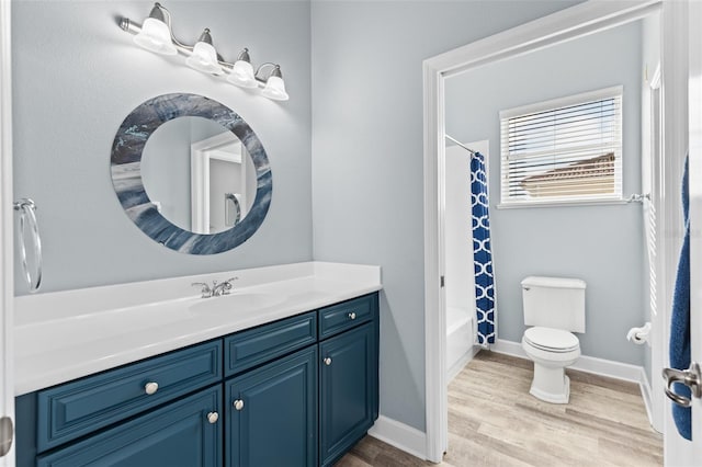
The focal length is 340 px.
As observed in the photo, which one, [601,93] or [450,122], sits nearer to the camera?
[601,93]

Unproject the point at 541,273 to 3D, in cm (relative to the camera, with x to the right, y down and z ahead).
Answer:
(162, 34, 286)

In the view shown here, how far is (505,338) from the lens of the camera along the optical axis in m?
3.07

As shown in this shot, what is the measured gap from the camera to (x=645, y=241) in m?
2.30

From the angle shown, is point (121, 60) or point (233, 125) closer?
point (121, 60)

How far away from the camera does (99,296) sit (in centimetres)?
134

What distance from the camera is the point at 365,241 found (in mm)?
2025

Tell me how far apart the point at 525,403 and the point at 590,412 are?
37 centimetres

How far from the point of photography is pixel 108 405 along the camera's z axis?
0.91m

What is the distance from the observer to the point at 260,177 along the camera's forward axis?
1.97 meters

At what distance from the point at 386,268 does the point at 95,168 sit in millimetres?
1444

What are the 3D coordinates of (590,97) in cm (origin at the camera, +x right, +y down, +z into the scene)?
(188, -107, 263)

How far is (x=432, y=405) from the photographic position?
1.75 m

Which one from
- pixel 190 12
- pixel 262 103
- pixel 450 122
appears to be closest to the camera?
pixel 190 12

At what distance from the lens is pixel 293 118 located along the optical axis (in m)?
2.15

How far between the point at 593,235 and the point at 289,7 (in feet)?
9.01

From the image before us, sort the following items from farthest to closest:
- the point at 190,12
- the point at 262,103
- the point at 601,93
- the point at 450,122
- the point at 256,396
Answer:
the point at 450,122, the point at 601,93, the point at 262,103, the point at 190,12, the point at 256,396

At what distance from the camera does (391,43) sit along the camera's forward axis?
1.89 m

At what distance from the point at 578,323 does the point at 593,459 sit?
3.68 feet

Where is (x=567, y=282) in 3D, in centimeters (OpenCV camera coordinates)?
(171, 39, 266)

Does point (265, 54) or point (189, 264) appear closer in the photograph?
point (189, 264)

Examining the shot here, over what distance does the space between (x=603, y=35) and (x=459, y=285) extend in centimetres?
226

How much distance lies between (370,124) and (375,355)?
1.35 metres
